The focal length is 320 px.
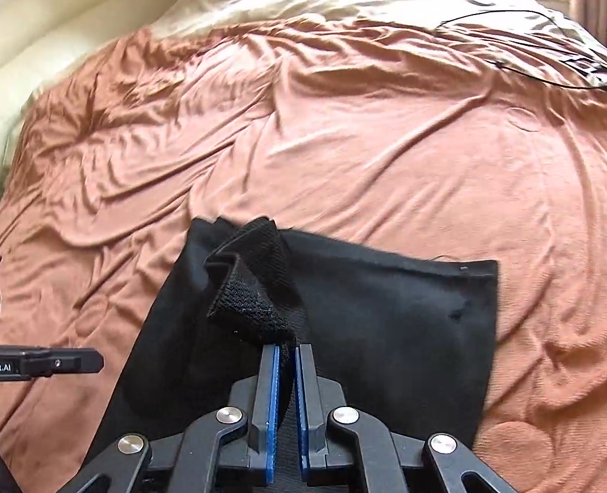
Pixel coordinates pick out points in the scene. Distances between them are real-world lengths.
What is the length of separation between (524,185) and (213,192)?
350mm

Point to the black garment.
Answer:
[393,327]

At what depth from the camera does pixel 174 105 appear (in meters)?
0.56

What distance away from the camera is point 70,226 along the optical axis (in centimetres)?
40.5

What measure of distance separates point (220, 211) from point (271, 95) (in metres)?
0.26

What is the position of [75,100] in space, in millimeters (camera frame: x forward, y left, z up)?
(655, 608, 417)

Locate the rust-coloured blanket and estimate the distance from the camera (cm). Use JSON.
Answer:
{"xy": [393, 130], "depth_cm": 36.3}

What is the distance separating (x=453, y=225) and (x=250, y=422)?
26.5 cm

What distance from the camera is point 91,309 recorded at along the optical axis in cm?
28.9

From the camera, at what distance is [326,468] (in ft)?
0.21

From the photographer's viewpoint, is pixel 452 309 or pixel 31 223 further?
pixel 31 223

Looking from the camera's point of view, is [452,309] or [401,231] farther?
[401,231]

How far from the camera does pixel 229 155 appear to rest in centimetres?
41.4

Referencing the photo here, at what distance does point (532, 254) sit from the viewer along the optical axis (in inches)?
9.43

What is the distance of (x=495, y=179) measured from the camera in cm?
29.1

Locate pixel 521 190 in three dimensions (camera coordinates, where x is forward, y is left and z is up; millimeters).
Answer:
(277, -227, 62)

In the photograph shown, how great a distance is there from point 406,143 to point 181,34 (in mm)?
855

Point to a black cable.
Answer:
[522, 10]

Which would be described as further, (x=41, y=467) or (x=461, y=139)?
(x=461, y=139)

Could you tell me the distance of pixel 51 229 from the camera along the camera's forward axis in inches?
16.19
